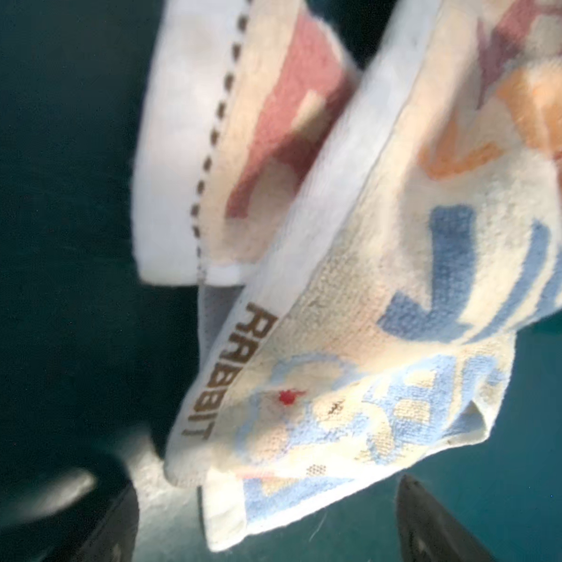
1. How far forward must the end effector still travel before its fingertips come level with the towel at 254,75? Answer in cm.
2.1 cm.
